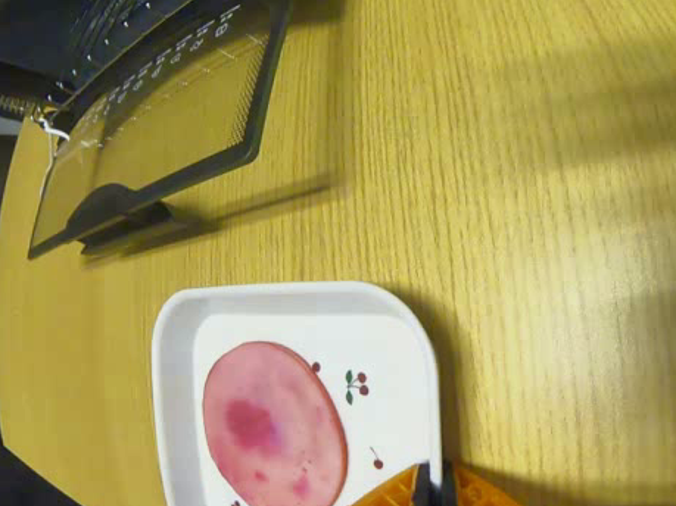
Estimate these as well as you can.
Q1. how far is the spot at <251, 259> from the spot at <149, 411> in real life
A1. around 0.141m

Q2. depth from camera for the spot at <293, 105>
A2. around 0.208m

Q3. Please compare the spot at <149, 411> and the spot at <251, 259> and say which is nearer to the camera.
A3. the spot at <251, 259>

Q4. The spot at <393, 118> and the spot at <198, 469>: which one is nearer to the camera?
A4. the spot at <393, 118>

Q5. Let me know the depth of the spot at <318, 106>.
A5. around 0.199m

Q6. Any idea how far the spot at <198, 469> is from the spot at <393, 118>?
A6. around 0.204m

